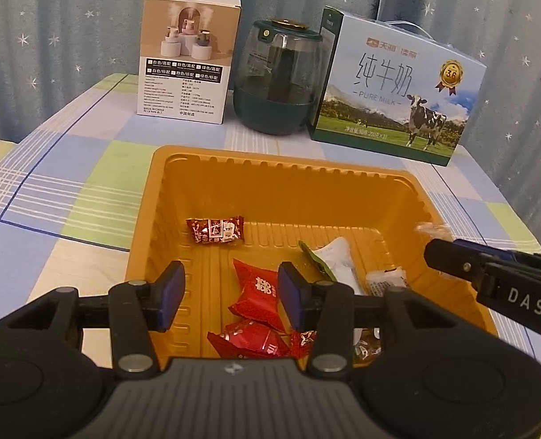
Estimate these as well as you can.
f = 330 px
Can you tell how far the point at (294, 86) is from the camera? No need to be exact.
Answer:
About 44 centimeters
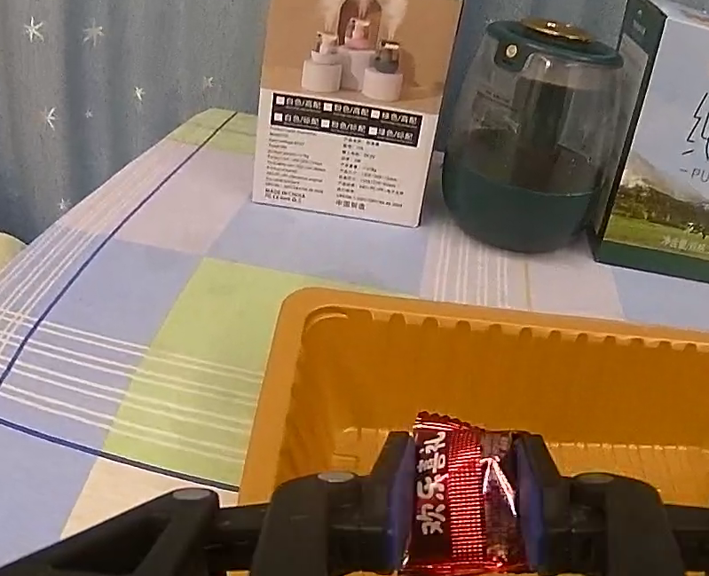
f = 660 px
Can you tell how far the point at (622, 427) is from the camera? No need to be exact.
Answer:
About 33 centimeters
